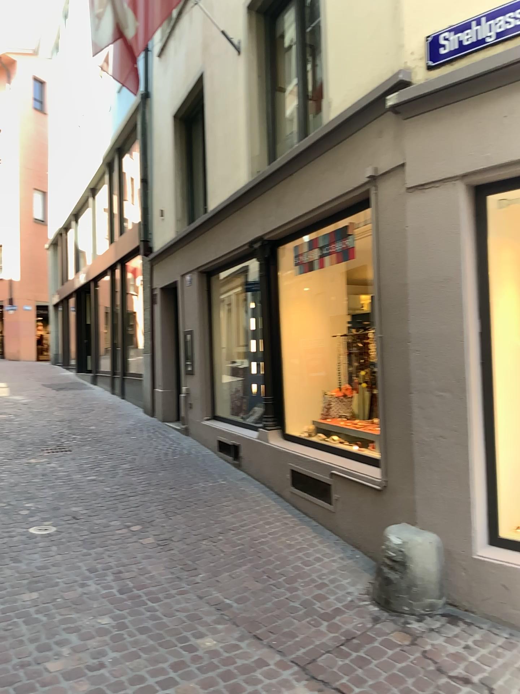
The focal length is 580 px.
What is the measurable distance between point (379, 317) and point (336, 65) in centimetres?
204

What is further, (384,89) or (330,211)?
(330,211)

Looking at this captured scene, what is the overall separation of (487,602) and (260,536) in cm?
184

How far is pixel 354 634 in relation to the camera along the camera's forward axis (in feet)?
10.7

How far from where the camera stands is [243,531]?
481cm

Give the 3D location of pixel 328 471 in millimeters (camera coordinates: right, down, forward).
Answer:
(556, 1056, 4820)

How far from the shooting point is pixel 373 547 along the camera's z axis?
412 cm

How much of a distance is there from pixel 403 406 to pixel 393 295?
0.75 metres

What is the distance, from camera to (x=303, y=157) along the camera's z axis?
4.93 metres

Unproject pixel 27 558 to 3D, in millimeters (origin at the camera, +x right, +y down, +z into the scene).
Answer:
(-1693, 1543, 4180)

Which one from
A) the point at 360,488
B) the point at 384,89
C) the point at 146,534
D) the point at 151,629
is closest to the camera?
the point at 151,629

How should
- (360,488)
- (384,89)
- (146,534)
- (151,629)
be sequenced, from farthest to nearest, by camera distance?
(146,534) → (360,488) → (384,89) → (151,629)

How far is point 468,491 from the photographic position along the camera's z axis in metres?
3.49

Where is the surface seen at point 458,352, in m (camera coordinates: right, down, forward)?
(1.20, 0.05, 3.53)

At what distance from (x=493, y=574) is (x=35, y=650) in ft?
8.46

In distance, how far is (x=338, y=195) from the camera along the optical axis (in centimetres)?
453

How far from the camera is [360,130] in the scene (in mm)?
4250

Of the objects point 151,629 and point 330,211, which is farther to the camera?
point 330,211

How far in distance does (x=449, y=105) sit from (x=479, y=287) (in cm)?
113

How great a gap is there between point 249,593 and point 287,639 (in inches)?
22.3

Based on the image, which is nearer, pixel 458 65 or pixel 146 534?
pixel 458 65

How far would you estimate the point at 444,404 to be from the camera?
360 cm

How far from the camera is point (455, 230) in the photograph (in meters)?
3.53
